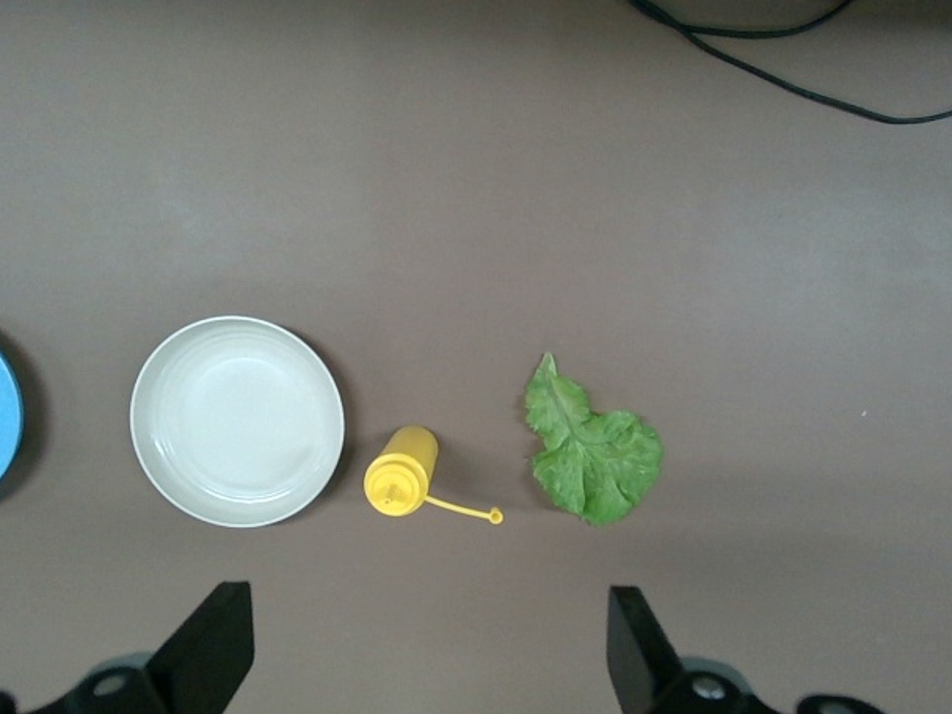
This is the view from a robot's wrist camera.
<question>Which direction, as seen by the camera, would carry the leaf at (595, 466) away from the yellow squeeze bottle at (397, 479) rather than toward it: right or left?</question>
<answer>Right.</answer>
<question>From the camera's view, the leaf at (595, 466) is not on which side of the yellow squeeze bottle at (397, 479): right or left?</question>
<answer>Left.</answer>
